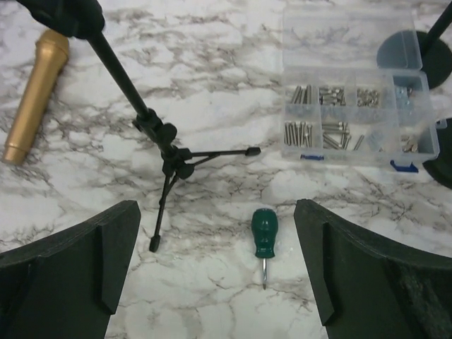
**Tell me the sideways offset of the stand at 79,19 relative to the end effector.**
Left: 66 millimeters

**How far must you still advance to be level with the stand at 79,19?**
Approximately 63 millimeters

